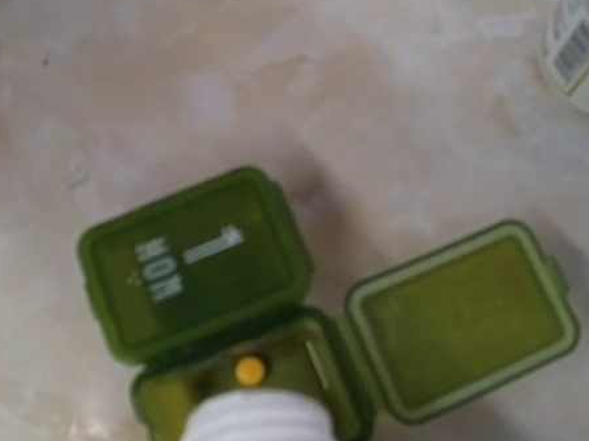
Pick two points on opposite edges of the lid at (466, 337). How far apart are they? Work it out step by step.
Physical span: about 2.8 cm
Edges: (431, 253), (489, 389)
Span in the image = sqrt((489 - 431)^2 + (389 - 253)^2) = 148 px
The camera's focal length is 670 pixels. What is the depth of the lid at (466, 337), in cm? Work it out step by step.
Distance = focal length * physical span / span in the image = 670 * 2.8 / 148 = 12.7 cm
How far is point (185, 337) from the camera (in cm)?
12.1
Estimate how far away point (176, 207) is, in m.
0.13
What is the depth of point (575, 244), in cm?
14.9
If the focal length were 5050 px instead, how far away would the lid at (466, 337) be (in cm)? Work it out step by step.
Distance = focal length * physical span / span in the image = 5050 * 2.8 / 148 = 95.5 cm
